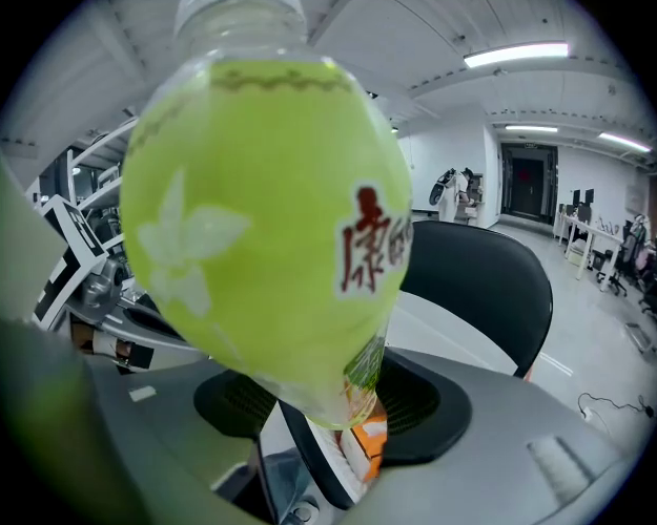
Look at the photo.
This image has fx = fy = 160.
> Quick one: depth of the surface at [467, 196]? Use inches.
97.2in
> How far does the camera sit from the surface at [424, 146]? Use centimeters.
312.0cm
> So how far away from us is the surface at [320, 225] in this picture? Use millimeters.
45mm
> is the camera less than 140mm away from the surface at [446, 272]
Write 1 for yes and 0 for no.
0
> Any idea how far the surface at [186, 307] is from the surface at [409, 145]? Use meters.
5.125m
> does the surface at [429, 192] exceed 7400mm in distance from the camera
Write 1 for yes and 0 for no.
0
